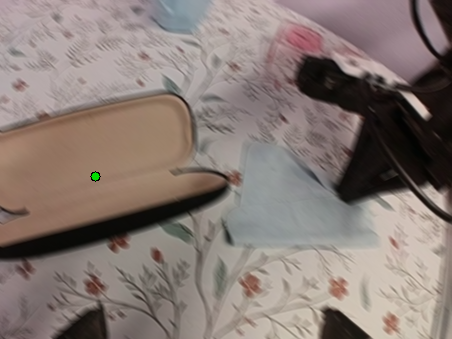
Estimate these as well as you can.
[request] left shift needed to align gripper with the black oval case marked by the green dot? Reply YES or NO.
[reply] YES.
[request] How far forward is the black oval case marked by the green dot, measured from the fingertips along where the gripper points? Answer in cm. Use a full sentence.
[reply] Along where the gripper points, the separation between its tips and the black oval case marked by the green dot is 11.7 cm.
